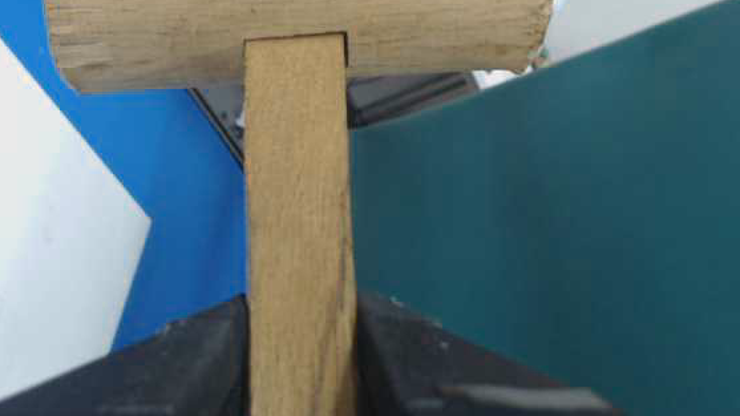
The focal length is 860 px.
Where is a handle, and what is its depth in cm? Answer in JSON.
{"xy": [298, 208], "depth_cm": 14.6}
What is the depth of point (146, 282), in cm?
53.9
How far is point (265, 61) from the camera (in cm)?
15.4
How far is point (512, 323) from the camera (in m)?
0.510
